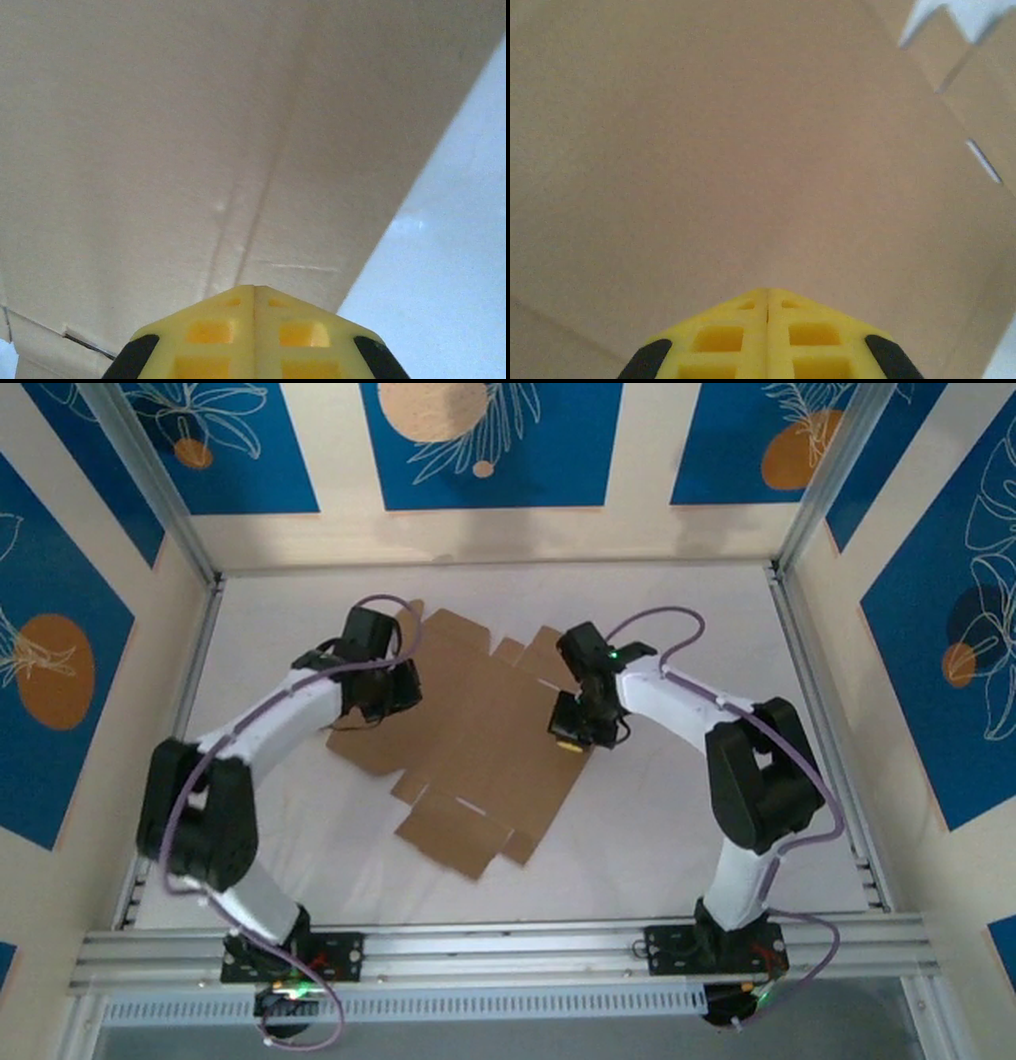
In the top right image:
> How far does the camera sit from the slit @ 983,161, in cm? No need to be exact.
27 cm.
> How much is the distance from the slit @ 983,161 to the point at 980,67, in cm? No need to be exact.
Just about 8 cm.
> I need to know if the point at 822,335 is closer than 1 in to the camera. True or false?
False.
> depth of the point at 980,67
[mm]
260 mm or so.
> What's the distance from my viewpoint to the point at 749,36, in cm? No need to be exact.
Around 19 cm.
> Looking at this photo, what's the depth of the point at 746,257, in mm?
Around 192 mm.
